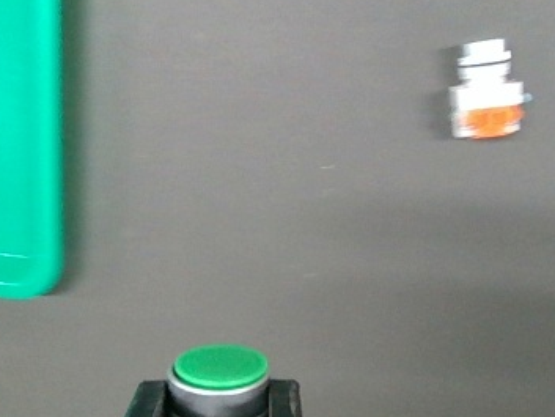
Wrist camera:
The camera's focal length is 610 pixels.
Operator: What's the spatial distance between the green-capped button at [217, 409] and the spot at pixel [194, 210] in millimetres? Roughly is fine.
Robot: Somewhere around 327 mm.
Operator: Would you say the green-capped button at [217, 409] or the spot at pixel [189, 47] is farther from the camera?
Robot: It would be the spot at pixel [189, 47].
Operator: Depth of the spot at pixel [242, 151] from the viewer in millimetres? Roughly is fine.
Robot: 453 mm, roughly.
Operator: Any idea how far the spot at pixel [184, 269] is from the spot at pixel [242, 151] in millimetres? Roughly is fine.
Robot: Roughly 107 mm.
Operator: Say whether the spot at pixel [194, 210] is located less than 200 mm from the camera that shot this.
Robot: no
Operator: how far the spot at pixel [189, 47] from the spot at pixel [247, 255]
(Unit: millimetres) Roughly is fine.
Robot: They're about 162 mm apart.
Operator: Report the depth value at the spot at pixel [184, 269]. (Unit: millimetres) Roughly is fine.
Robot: It's 482 mm away.
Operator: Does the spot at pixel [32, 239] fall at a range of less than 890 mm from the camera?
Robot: yes
